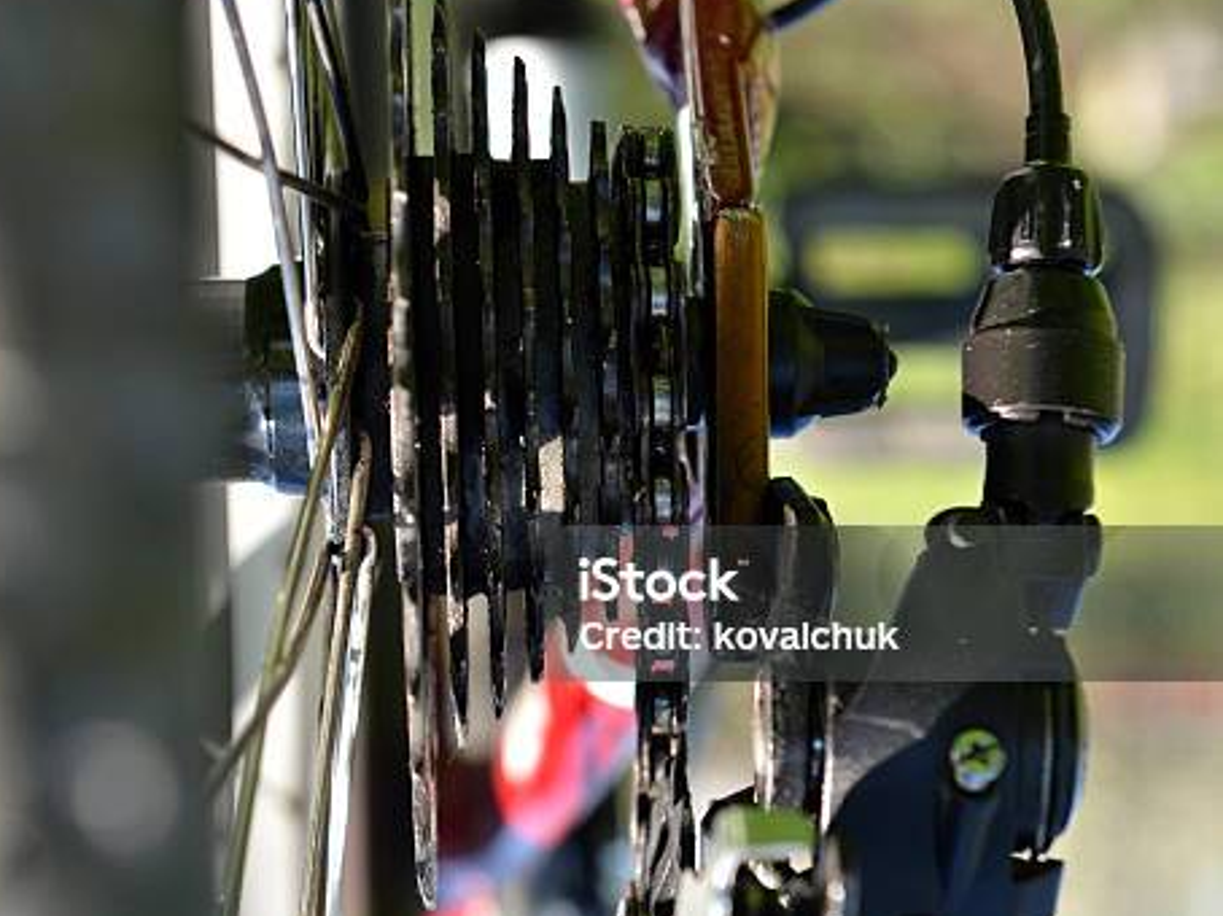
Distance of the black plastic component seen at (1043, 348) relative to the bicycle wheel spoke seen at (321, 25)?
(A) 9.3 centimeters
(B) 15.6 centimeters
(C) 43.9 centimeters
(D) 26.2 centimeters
(A) 9.3 centimeters

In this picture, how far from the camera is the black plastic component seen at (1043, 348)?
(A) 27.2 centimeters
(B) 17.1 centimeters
(A) 27.2 centimeters

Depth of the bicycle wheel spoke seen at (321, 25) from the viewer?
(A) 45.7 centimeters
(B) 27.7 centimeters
(B) 27.7 centimeters

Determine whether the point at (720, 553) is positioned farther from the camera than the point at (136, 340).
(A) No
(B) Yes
(B) Yes

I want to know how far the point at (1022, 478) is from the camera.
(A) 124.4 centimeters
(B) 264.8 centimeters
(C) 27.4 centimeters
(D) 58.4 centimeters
(C) 27.4 centimeters

